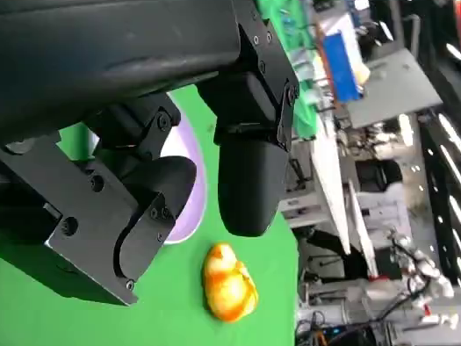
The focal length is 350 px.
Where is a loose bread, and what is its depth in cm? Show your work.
Location: (229, 282)
Endpoints: (208, 252), (242, 317)
Span in pixels = sqrt((242 - 208)**2 + (317 - 252)**2) = 73 px
True span ~ 9.5 cm
Depth = focal length * true span / span in pixels = 350 * 9.5 / 73 = 45.5 cm
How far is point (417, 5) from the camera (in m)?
5.188
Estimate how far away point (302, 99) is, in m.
1.126
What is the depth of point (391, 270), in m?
2.948
